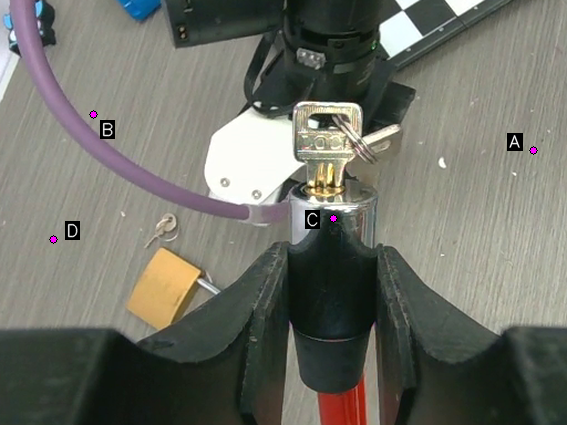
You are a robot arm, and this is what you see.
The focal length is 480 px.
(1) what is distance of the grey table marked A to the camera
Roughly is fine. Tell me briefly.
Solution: It's about 40 cm away.
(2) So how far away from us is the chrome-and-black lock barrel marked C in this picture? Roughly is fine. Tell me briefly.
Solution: 12 cm, roughly.
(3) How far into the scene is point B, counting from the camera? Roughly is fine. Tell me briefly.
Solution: The depth is 55 cm.
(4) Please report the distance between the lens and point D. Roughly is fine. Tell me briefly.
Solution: 53 cm, roughly.
